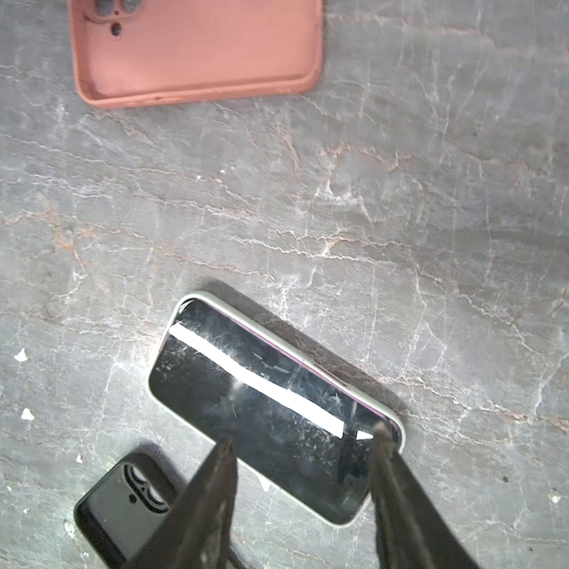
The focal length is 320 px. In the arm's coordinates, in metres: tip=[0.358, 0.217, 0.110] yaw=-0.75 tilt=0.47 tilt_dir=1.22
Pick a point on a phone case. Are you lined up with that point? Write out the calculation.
Phone case: pixel (157, 52)
Spot straight below the gripper: (328, 356)
Offset right in the picture ~ -0.102 m
Offset up in the picture ~ 0.170 m
Picture right, in the arm's axes = (cos(yaw), sin(yaw)) = (cos(-0.75), sin(-0.75)) = (0.732, -0.682)
Picture up, in the arm's axes = (-sin(yaw), cos(yaw)) = (0.682, 0.732)
Move = offset right * picture right + offset up * picture up = -0.102 * (0.732, -0.682) + 0.170 * (0.682, 0.732) = (0.041, 0.194) m
Target = tip + move = (0.358, 0.217) + (0.041, 0.194) = (0.399, 0.411) m
Distance to move = sqrt(0.041**2 + 0.194**2) = 0.198 m
Lined up (within 0.02 m)? 0.198 >= 0.02, so no
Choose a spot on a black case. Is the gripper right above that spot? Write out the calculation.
Black case: pixel (123, 508)
Spot straight below the gripper: (328, 356)
Offset right in the picture ~ -0.142 m
Offset up in the picture ~ -0.106 m
Picture right, in the arm's axes = (cos(yaw), sin(yaw)) = (cos(-0.75), sin(-0.75)) = (0.732, -0.682)
Picture up, in the arm's axes = (-sin(yaw), cos(yaw)) = (0.682, 0.732)
Move = offset right * picture right + offset up * picture up = -0.142 * (0.732, -0.682) + (-0.106) * (0.682, 0.732) = (-0.176, 0.019) m
Target = tip + move = (0.358, 0.217) + (-0.176, 0.019) = (0.182, 0.236) m
Distance to move = sqrt((-0.176)**2 + 0.019**2) = 0.177 m
Lined up (within 0.02 m)? 0.177 >= 0.02, so no
